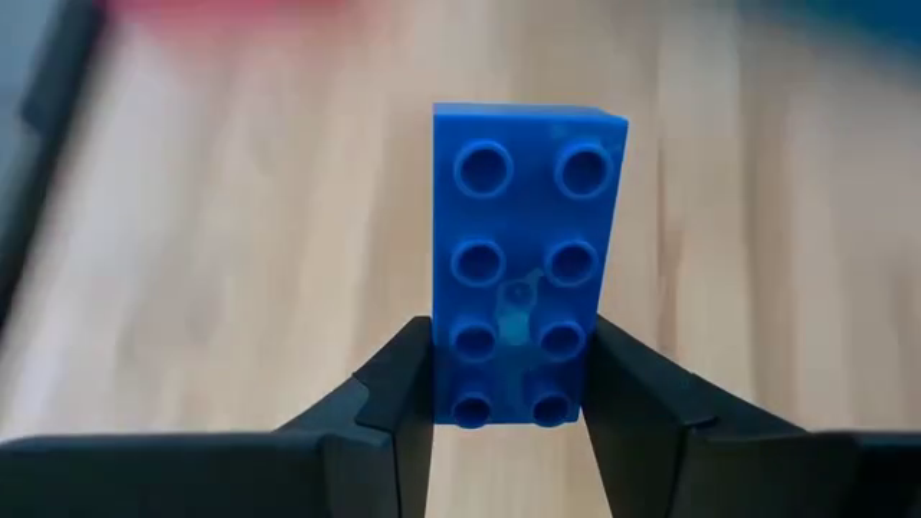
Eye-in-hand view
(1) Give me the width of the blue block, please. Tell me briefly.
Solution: Probably around 3.2 cm.
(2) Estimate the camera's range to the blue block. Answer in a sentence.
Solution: It's roughly 7.9 cm from the lens.
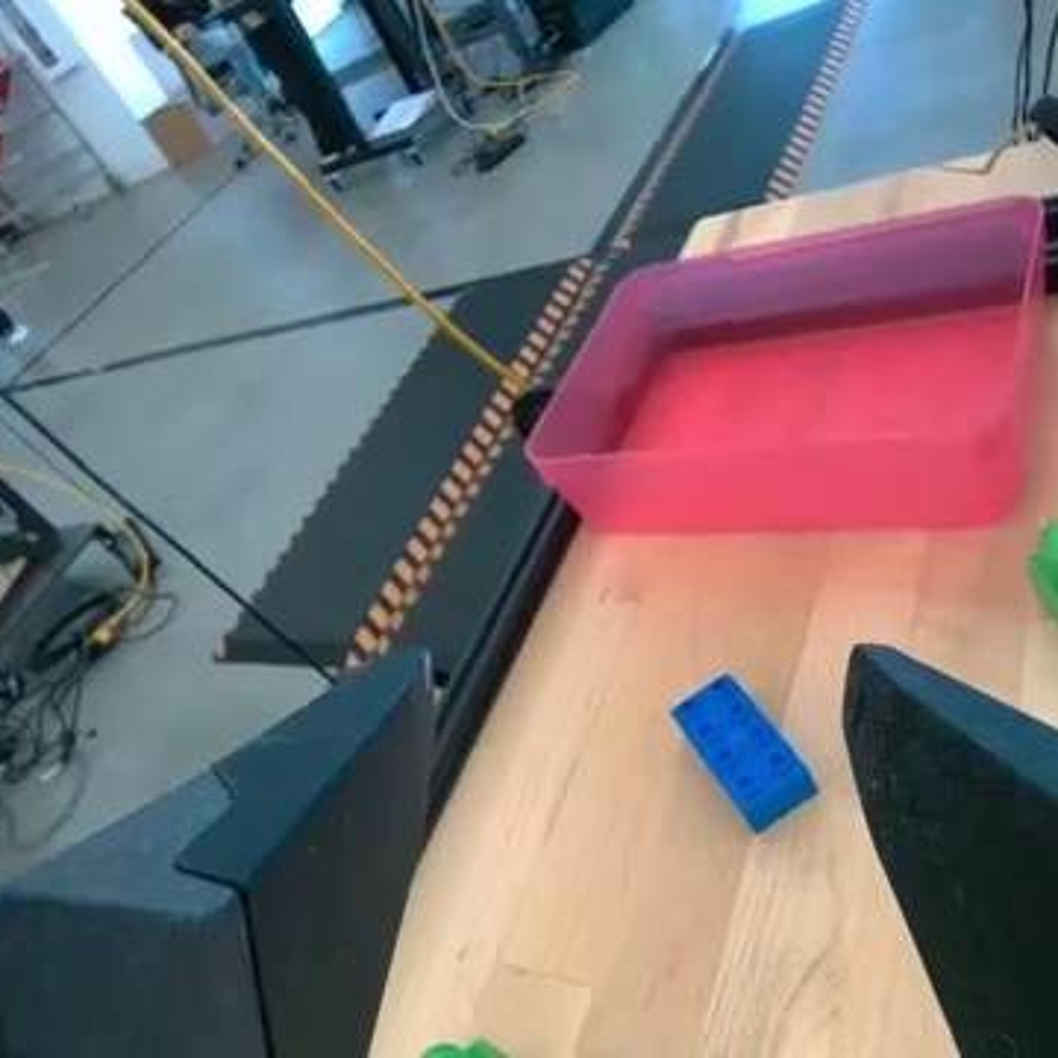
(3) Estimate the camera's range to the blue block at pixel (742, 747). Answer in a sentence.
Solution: It's roughly 39.4 cm from the lens.
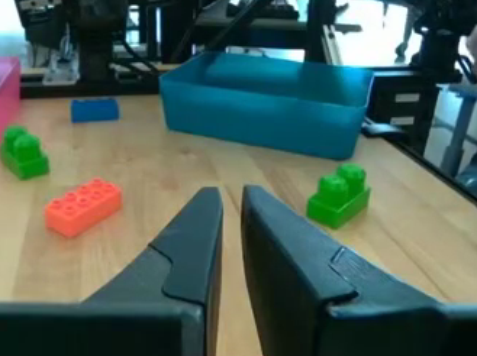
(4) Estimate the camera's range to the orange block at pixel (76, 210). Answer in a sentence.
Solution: It's roughly 39.7 cm from the lens.
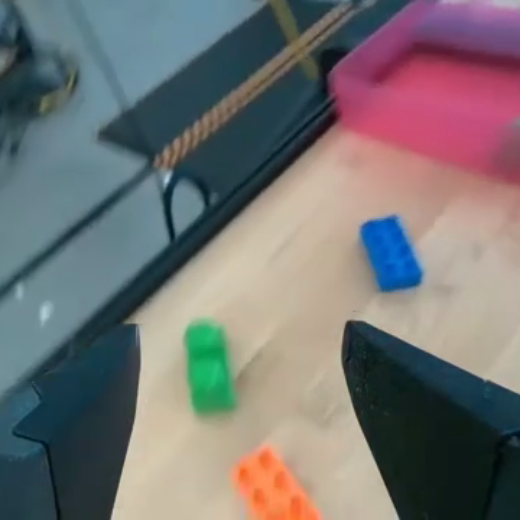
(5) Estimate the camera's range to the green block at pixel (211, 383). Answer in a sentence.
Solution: It's roughly 32.9 cm from the lens.
